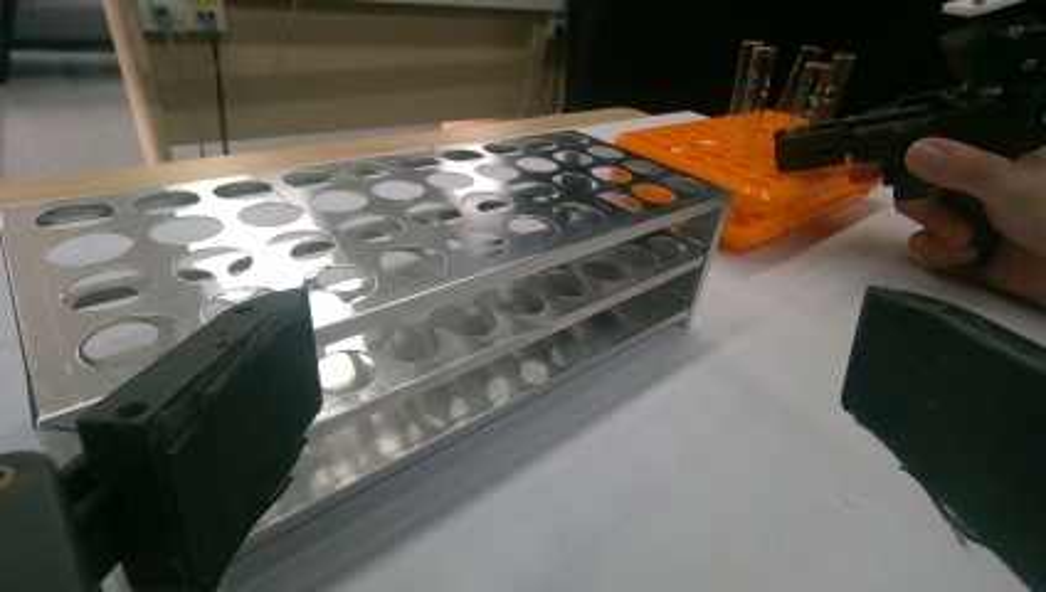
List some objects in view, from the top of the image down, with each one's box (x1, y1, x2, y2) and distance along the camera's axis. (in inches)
- glass test tube: [728, 39, 762, 116]; 15.6 in
- glass test tube: [775, 44, 822, 113]; 17.0 in
- glass test tube: [738, 44, 777, 121]; 15.2 in
- metal test tube rack: [2, 131, 730, 550]; 5.9 in

